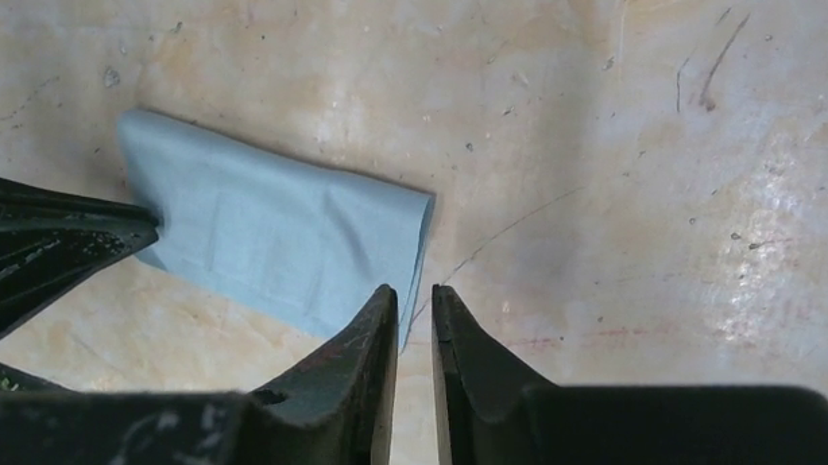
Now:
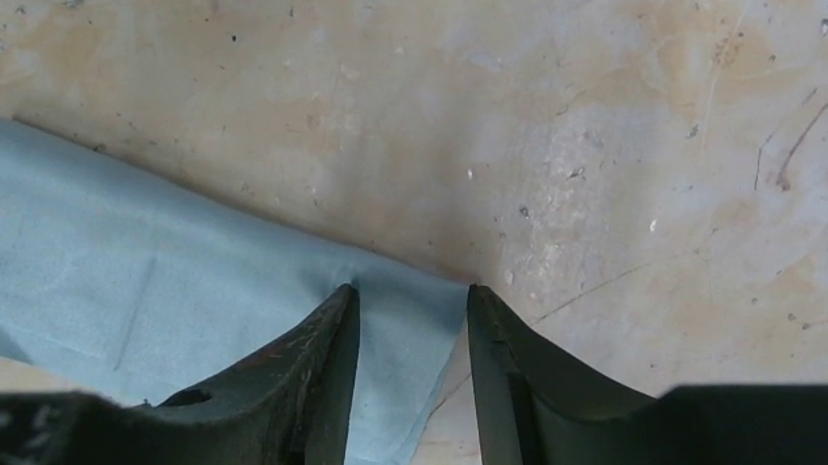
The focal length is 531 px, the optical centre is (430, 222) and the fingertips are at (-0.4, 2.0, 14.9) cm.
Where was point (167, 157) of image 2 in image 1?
[231, 123]
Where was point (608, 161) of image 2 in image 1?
[535, 98]
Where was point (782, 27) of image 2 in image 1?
out of view
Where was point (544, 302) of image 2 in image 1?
[493, 223]
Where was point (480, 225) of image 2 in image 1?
[437, 160]
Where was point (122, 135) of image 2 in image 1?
[205, 112]
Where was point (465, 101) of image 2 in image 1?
[416, 62]
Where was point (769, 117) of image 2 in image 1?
[683, 42]
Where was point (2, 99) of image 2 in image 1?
[144, 97]
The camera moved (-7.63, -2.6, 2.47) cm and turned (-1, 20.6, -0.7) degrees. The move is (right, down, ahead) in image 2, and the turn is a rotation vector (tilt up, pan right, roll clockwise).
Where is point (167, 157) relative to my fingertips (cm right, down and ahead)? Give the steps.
Match in image 1: (231, 123)
Lens distortion: small
Corrected for the turn = (231, 123) rotated by (1, -20.6, 0.7) degrees = (-34, 84)
Disparity in x = -34 - 167 = -201 px
Pixels from centre = -34 - 430 = -464 px
Depth = (focal length × move right - pixels from centre × move ahead) / disparity = (531 × (-7.63) - (-464) × 2.47) / (-201) = (-4051.53 - (-1146.08)) / (-201) = -2905.45 / (-201) = 14.5 cm
Right of the camera = (x - centre x) × depth / focal length = (167 - 430) × 14.5 / 531 = -7.2 cm
Down from the camera = (y - centre y) × depth / focal length = (157 - 222) × 14.5 / 531 = -1.8 cm
Offset = (right, down, depth) - fingertips = (-7.2, -1.8, 14.5) - (-0.4, 2.0, 14.9) = (-6.8, -3.8, -0.4) cm
If I closed now, would that point be between the fingertips? no
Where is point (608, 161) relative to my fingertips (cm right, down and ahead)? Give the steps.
Match in image 1: (535, 98)
Lens distortion: small
Corrected for the turn = (535, 98) rotated by (1, -20.6, 0.7) degrees = (344, 89)
Disparity in x = 344 - 608 = -264 px
Pixels from centre = 344 - 430 = -86 px
Depth = (focal length × move right - pixels from centre × move ahead) / disparity = (531 × (-7.63) - (-86) × 2.47) / (-264) = (-4051.53 - (-212.42)) / (-264) = -3839.11 / (-264) = 14.5 cm
Right of the camera = (x - centre x) × depth / focal length = (608 - 430) × 14.5 / 531 = 4.9 cm
Down from the camera = (y - centre y) × depth / focal length = (161 - 222) × 14.5 / 531 = -1.7 cm
Offset = (right, down, depth) - fingertips = (4.9, -1.7, 14.5) - (-0.4, 2.0, 14.9) = (5.3, -3.7, -0.4) cm
If I closed now, would that point be between the fingertips? no
